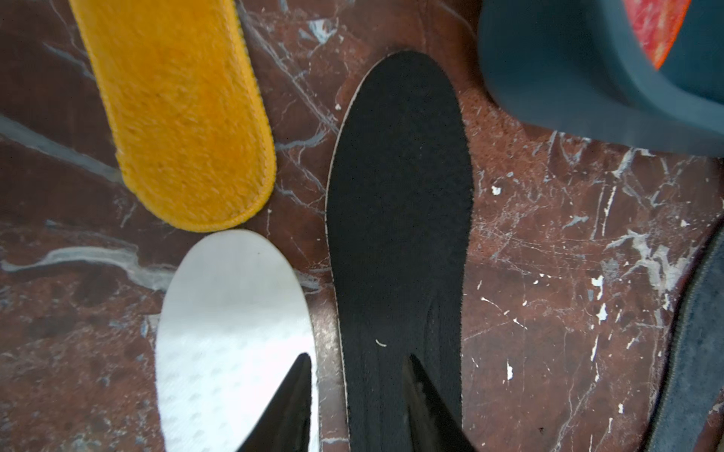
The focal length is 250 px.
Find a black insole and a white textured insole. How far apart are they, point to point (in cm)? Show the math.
Black insole: at (401, 179), depth ≈ 12.9 cm
White textured insole: at (235, 325), depth ≈ 12.0 cm
Offset across the image ≈ 10.4 cm
Depth offset = 12.9 − 12.0 = 0.9 cm
Total distance = √(offset across the image² + depth offset²) = √(10.4² + 0.9²) = 10.4 cm
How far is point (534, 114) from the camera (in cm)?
12.0
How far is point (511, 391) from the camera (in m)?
0.17
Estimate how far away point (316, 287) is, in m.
0.13
